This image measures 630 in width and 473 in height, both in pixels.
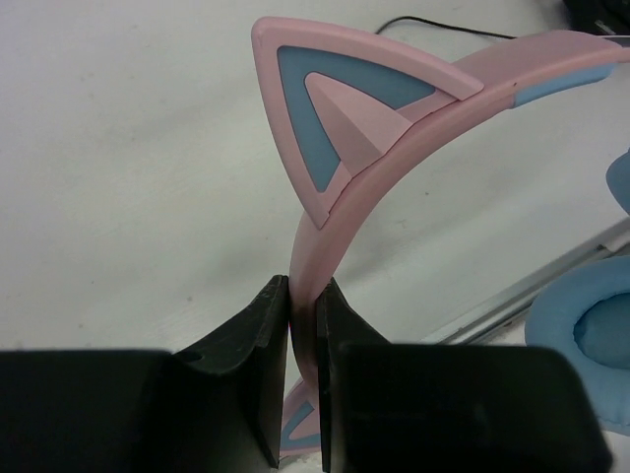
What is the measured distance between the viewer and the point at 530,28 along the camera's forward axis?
14.61 inches

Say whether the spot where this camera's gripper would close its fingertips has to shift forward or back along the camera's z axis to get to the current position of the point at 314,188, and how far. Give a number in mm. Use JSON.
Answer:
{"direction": "back", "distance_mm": 45}

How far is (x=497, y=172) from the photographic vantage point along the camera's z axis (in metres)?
0.38

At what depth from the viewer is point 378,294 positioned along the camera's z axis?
1.216 feet

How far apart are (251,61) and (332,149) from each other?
0.27 meters

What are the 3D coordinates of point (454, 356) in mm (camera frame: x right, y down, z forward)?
(12, 10, 34)

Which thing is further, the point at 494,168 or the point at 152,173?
the point at 494,168

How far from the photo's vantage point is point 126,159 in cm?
31.8

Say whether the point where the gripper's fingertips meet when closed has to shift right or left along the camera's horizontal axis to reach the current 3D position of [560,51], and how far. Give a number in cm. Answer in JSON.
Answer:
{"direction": "right", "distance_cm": 6.5}

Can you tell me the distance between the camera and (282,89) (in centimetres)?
9.8

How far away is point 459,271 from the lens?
1.260 ft

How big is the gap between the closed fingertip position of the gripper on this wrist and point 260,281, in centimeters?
20.6

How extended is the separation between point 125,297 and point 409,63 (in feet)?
1.04

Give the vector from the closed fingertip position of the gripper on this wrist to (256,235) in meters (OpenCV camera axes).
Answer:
(-0.049, -0.022, 0.195)

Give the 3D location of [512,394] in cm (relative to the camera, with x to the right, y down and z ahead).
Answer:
(1.6, 1.3, 3.2)

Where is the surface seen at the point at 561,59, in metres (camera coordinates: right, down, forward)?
(0.058, -0.043, 0.090)

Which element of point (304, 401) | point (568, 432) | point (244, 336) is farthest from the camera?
point (304, 401)

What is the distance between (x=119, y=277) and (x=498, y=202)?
1.188ft

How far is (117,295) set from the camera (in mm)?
328

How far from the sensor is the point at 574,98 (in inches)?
15.26

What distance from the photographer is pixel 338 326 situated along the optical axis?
9.3cm

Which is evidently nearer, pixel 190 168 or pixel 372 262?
pixel 190 168

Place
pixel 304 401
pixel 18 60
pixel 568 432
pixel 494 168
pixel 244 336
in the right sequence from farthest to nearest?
pixel 494 168
pixel 18 60
pixel 304 401
pixel 244 336
pixel 568 432

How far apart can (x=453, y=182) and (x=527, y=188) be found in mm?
83

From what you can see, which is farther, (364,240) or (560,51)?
(364,240)

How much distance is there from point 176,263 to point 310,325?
241 millimetres

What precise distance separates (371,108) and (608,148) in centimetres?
43.0
